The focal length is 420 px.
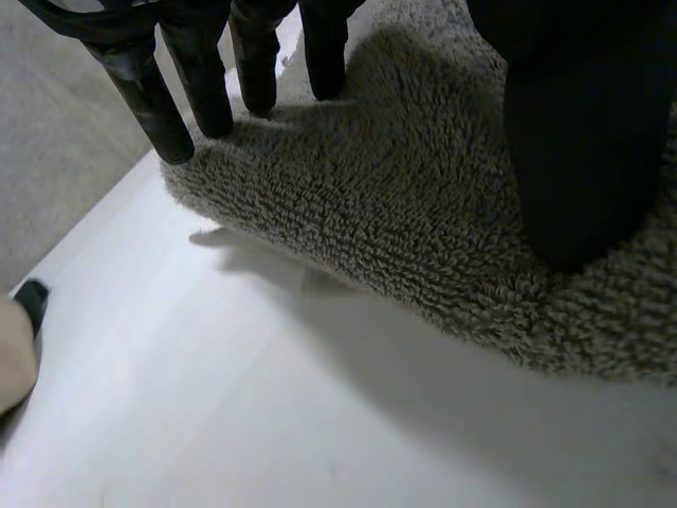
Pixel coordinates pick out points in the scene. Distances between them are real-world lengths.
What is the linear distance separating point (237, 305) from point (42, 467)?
0.421ft

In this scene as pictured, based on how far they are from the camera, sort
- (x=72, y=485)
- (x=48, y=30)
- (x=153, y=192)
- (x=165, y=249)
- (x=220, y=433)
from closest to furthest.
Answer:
(x=220, y=433)
(x=72, y=485)
(x=165, y=249)
(x=153, y=192)
(x=48, y=30)

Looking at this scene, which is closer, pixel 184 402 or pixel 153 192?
pixel 184 402

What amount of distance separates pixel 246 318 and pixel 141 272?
146mm

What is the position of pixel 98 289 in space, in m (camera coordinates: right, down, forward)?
(-0.191, 0.025, 0.328)

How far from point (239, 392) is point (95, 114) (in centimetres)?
55.9

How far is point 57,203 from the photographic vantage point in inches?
22.29

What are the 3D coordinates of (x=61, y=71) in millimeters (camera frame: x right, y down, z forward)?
(-360, -242, 534)

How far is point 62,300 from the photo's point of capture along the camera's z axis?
14.43 inches

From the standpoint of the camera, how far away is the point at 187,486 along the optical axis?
0.480 feet

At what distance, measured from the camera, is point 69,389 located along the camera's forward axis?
245 millimetres

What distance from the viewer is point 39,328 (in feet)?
1.150

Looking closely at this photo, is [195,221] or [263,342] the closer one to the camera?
[263,342]

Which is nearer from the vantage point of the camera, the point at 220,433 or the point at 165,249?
the point at 220,433

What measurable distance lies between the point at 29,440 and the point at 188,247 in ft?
0.461

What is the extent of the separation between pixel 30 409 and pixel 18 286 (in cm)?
38.3

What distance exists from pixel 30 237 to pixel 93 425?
475 mm

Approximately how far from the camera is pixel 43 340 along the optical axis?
0.326 meters

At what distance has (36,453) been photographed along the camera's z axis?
0.219 m

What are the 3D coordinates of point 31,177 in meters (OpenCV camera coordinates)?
(-0.407, -0.106, 0.543)

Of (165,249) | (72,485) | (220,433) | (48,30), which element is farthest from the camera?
(48,30)

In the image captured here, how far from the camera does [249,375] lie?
0.166 metres

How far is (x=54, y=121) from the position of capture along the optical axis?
0.542 metres
